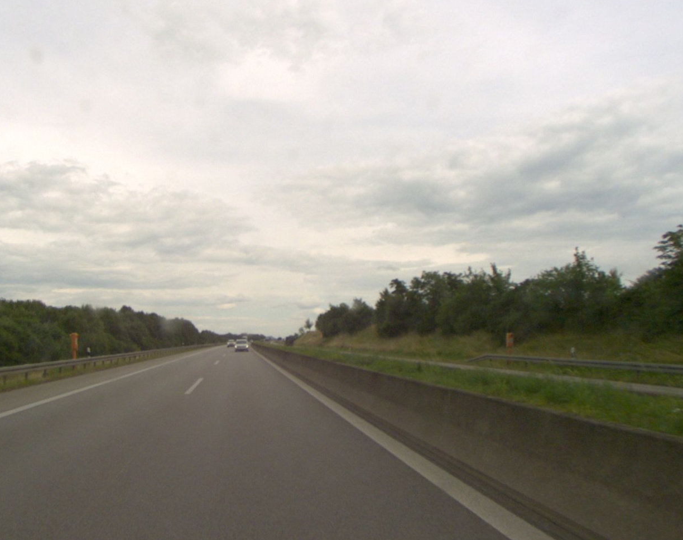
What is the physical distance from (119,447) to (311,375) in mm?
11425

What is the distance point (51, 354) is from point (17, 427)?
57.4m

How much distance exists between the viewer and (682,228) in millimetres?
31074

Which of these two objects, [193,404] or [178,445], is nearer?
[178,445]

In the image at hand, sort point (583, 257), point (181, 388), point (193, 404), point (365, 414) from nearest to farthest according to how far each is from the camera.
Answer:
point (365, 414) → point (193, 404) → point (181, 388) → point (583, 257)

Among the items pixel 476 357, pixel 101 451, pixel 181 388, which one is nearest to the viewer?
pixel 101 451

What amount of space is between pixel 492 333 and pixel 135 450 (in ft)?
141

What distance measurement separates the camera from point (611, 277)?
37.1 metres

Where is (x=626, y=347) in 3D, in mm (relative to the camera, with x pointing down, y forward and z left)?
(4407, 30605, -14505)

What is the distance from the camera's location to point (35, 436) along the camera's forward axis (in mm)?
7799

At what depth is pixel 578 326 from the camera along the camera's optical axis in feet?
122

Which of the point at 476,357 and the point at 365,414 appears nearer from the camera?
the point at 365,414

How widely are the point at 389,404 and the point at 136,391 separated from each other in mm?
9931

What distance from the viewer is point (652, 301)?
32231 millimetres

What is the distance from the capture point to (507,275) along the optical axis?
5228 centimetres

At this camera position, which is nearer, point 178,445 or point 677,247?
point 178,445

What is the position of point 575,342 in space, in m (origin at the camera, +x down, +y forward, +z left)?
(4.90, 36.07, -14.17)

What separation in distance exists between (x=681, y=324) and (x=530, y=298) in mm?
14752

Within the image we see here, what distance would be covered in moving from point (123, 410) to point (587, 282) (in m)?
34.3

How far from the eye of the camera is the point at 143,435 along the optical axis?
8065 mm

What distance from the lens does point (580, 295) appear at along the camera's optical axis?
39.0 m

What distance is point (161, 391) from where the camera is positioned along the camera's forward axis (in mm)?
15253

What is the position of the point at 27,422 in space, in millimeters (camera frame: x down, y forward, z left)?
(3161, 9333, 6674)
